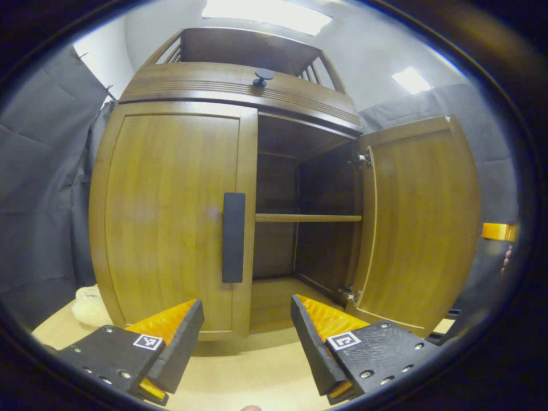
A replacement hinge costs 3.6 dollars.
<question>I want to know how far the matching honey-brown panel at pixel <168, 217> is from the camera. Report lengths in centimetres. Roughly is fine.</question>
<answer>roughly 6 centimeters</answer>
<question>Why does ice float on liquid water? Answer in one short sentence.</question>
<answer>Ice floats because it is less dense than liquid water.</answer>
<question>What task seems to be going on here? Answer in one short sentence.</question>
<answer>A gripper seems to be opening or closing the doors of a wooden cabinet.</answer>
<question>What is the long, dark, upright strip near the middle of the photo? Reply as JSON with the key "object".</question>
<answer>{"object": "handle"}</answer>
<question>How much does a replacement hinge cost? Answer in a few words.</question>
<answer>3.6 dollars</answer>
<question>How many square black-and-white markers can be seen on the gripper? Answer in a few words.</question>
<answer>Two markers</answer>
